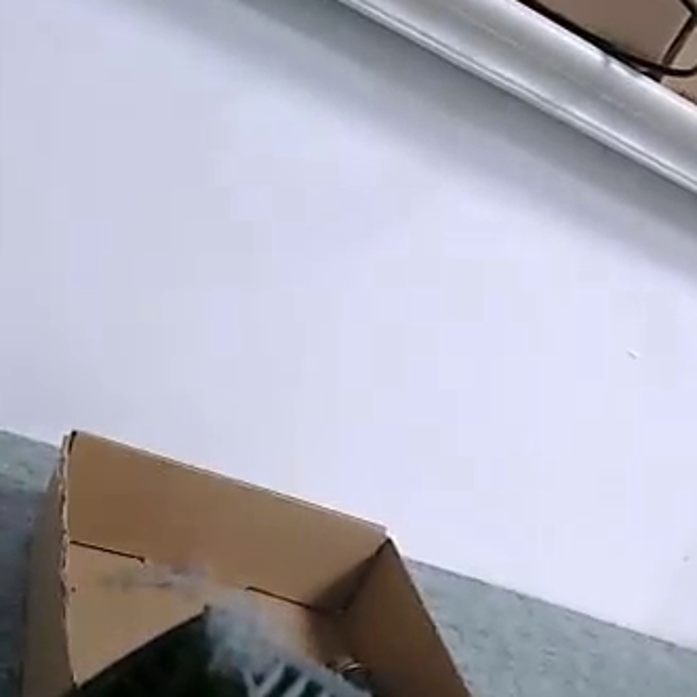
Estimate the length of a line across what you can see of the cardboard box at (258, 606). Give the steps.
Real size ≈ 16.3 cm
Opposite edges: (30, 571), (438, 635)
Size in pixels = √((438 - 30)² + (635 - 571)²) = 413 px
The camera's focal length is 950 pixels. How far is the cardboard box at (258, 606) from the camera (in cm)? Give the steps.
Distance = focal length × real size / size in pixels = 950 × 16.3 / 413 = 37.5 cm
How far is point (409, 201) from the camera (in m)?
0.474
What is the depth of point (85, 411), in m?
0.475
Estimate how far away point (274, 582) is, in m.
0.420
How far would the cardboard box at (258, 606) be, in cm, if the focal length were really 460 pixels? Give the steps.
Distance = focal length × real size / size in pixels = 460 × 16.3 / 413 = 18.2 cm
